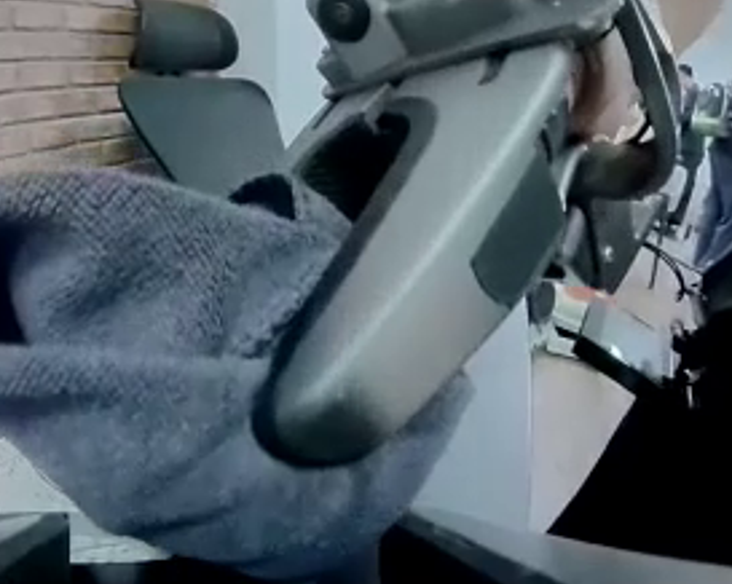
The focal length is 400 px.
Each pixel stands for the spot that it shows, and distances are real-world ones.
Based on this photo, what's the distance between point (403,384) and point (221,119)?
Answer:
~95.1 centimeters.
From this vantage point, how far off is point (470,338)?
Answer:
~10.2 centimeters.
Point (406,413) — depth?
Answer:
~9.9 centimeters.
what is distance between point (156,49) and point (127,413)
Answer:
~93.1 centimeters.
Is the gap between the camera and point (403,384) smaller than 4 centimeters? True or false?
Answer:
False.
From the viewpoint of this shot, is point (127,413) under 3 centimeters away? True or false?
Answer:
False.
